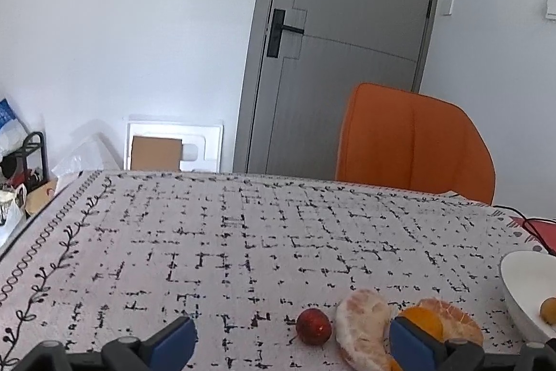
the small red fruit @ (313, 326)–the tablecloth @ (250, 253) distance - 5in
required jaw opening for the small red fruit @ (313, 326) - 1in
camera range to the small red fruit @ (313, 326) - 9in
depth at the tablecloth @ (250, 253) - 13in
